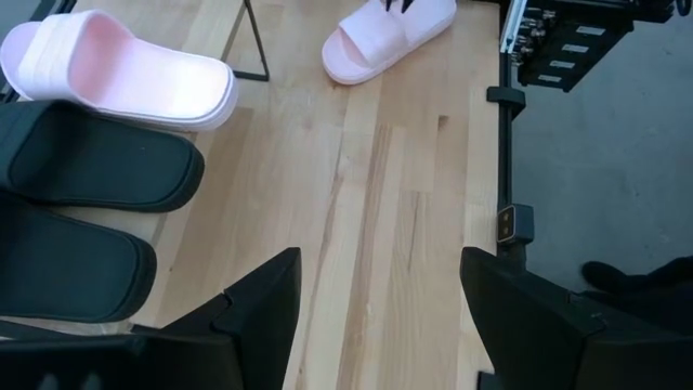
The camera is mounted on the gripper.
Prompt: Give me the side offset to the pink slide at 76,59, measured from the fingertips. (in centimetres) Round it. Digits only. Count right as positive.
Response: -27

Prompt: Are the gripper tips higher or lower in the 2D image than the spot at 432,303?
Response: higher

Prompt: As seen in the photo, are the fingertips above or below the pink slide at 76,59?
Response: below

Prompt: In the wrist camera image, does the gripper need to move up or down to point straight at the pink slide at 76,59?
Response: up

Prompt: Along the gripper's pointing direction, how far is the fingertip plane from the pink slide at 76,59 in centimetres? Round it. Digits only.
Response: 25

